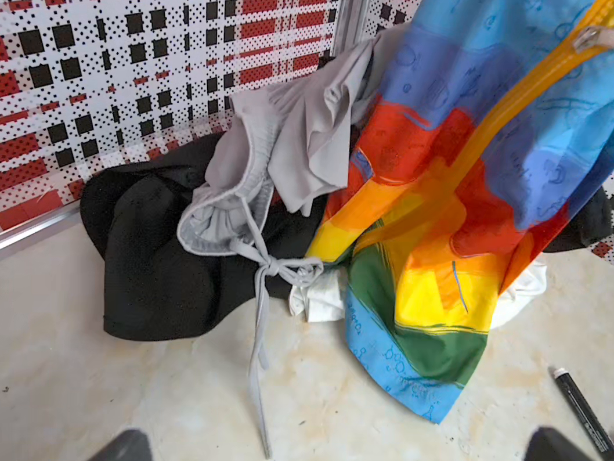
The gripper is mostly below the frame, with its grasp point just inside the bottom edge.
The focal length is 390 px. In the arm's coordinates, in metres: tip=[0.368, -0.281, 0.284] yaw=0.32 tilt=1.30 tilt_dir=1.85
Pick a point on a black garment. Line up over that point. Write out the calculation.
Black garment: at (173, 292)
Spot straight below the gripper: below the image
Offset right in the image: about -0.123 m
Offset up in the image: about 0.203 m
Image right, in the arm's axes = (cos(yaw), sin(yaw)) = (cos(0.32), sin(0.32)) = (0.949, 0.315)
Image up, in the arm's axes = (-sin(yaw), cos(yaw)) = (-0.315, 0.949)
Move = offset right * image right + offset up * image up = -0.123 * (0.949, 0.315) + 0.203 * (-0.315, 0.949) = (-0.181, 0.154) m
Target = tip + move = (0.368, -0.281) + (-0.181, 0.154) = (0.187, -0.127) m
Distance to move = sqrt((-0.181)^2 + 0.154^2) = 0.238 m
Lined up before the move (within 0.02 m)? 0.238 >= 0.02, so no
